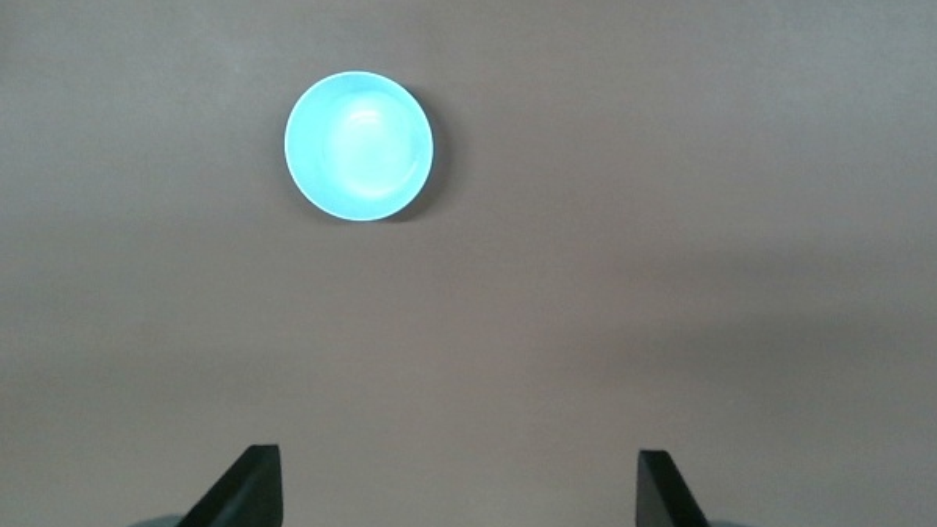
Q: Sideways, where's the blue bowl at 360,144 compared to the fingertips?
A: 11.1 cm to the left
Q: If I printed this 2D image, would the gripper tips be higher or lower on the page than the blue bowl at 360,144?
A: lower
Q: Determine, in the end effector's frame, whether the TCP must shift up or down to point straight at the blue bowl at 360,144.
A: up
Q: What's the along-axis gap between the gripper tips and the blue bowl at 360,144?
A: 38.0 cm
